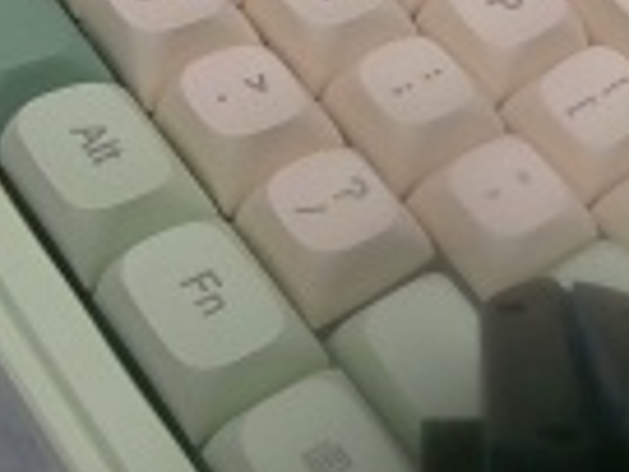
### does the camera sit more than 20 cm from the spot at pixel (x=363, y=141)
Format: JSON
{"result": false}

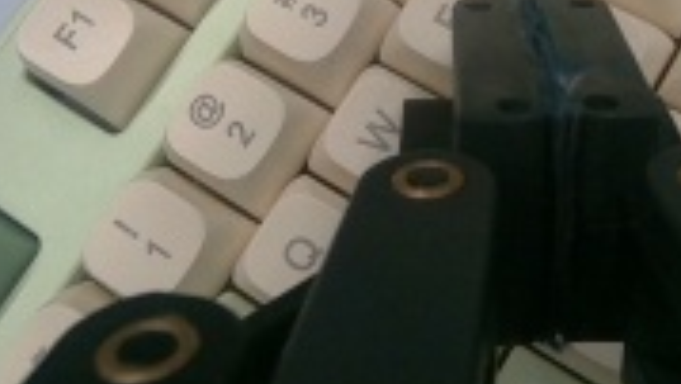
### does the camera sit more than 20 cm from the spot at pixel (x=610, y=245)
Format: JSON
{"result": false}

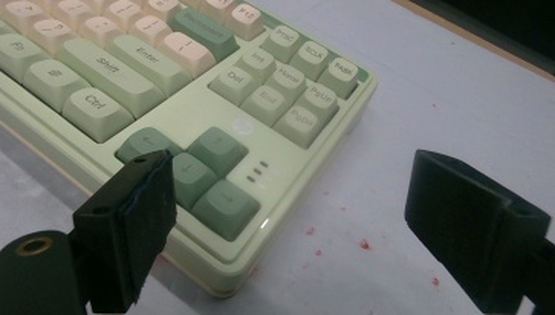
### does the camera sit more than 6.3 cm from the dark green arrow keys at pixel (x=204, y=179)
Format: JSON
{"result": true}

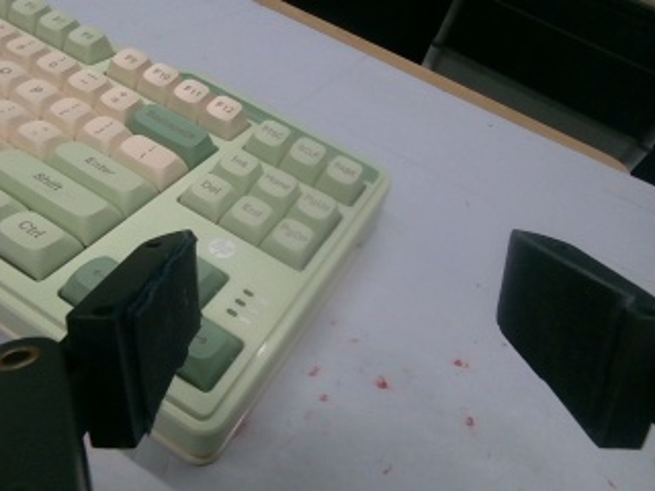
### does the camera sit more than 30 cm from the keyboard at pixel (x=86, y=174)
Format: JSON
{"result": false}

